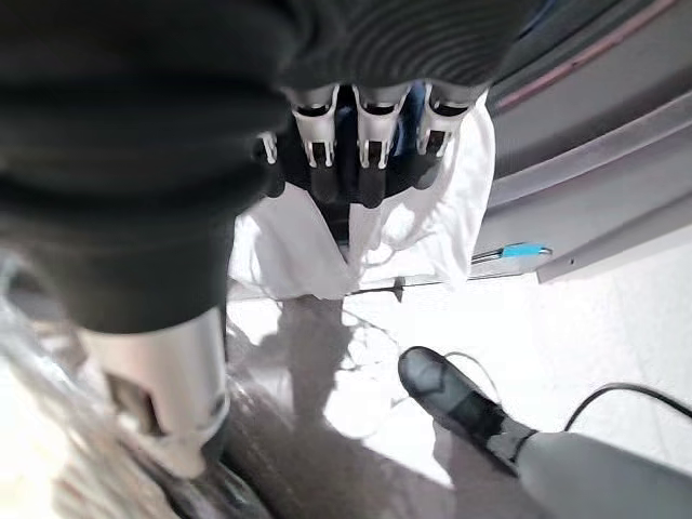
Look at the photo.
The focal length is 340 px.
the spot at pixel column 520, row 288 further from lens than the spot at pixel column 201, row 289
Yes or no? Yes
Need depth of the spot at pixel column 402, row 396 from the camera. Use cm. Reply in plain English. 59 centimetres from the camera.
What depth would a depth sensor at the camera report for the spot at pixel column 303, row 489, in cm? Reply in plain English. Roughly 57 centimetres from the viewpoint.
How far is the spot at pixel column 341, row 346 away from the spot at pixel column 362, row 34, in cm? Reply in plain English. I get 58 centimetres.
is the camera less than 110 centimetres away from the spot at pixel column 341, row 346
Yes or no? Yes
